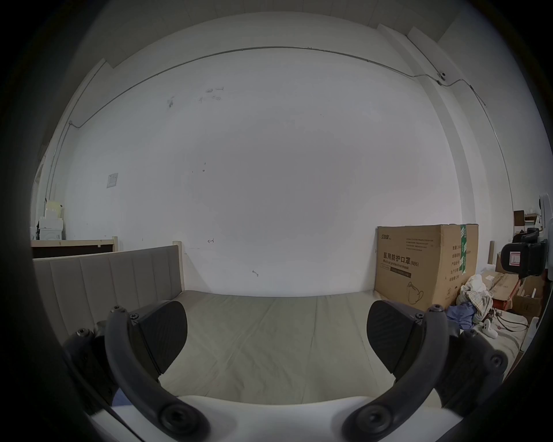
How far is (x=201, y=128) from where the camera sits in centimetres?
118.3

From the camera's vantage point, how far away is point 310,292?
109.9 cm

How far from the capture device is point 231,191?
1.148 meters

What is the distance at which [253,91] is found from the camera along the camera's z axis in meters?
1.195

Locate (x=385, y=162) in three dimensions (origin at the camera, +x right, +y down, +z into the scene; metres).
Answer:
(0.928, -0.503, 1.137)

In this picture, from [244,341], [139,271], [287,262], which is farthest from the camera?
[287,262]

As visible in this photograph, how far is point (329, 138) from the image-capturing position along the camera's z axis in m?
1.154

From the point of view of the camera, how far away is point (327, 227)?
1.123m

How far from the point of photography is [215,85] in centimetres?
121.3

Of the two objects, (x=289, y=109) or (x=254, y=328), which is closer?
(x=254, y=328)

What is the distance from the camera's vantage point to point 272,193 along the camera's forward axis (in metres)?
1.141

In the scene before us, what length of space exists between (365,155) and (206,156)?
1.295 m

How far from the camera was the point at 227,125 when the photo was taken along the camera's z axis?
1.178m

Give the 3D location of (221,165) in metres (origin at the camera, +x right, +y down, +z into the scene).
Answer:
(-0.426, -0.427, 1.160)

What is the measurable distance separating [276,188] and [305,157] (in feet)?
1.077

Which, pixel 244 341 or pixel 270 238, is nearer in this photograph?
pixel 244 341

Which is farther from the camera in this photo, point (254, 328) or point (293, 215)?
point (293, 215)

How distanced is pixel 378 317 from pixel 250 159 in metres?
1.230

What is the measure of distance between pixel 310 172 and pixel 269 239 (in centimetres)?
56.4

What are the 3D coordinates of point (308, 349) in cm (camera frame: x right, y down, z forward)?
(12.4, 49.9, 50.4)

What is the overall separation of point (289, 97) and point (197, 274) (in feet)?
5.498

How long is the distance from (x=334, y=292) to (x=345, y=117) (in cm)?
145.1

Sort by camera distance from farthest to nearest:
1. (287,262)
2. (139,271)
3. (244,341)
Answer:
1. (287,262)
2. (139,271)
3. (244,341)
